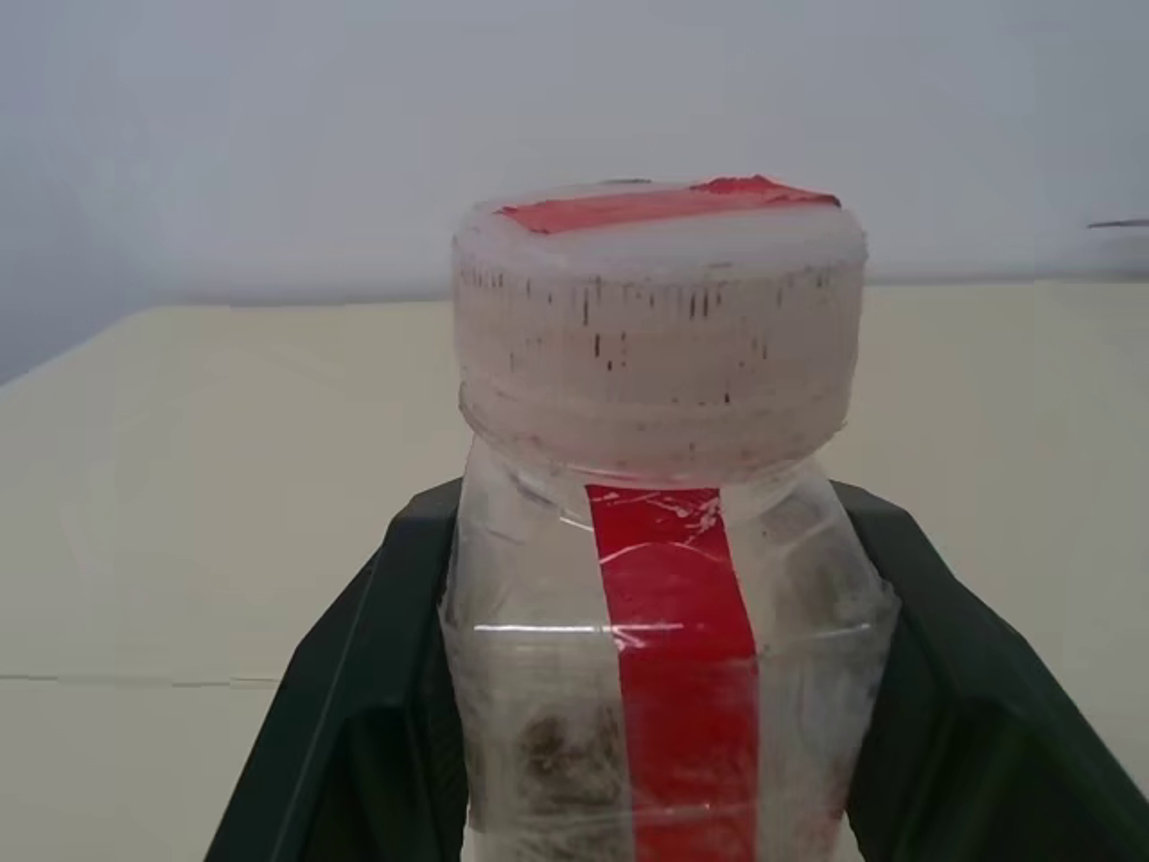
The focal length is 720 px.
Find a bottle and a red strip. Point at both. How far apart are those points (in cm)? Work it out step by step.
Bottle: pixel (672, 615), depth ≈ 5.9 cm
Red strip: pixel (688, 663), depth ≈ 5.9 cm
Offset across the image ≈ 0.4 cm
Depth offset = 5.9 - 5.9 = 0.0 cm
Distance = √(offset across the image² + depth offset²) = √(0.4² + 0.0²) = 0.4 cm
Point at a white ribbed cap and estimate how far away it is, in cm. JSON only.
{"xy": [656, 333], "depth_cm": 5.5}
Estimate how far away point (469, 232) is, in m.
0.061
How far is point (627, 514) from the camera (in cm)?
6.4
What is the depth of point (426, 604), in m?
0.066
